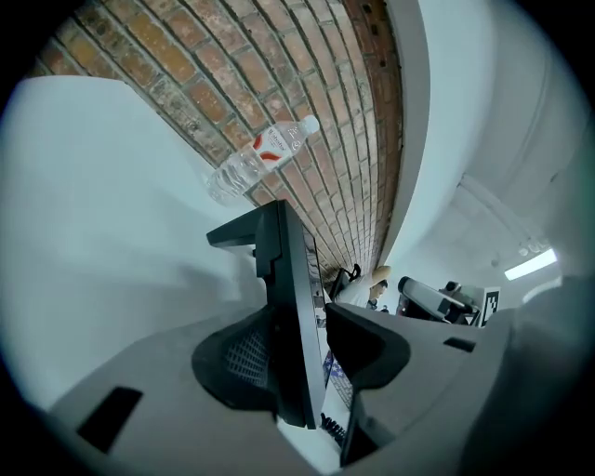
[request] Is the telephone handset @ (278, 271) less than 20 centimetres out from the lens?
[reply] Yep.
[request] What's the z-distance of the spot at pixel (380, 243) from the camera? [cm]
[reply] Its depth is about 144.0 centimetres.
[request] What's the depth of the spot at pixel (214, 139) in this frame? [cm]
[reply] The depth is 26.3 centimetres.
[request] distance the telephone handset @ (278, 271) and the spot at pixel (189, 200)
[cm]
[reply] The distance is about 16.9 centimetres.
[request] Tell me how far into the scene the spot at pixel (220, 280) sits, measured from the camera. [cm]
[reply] Around 13.9 centimetres.
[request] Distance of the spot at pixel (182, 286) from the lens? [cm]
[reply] 9.6 centimetres from the camera.
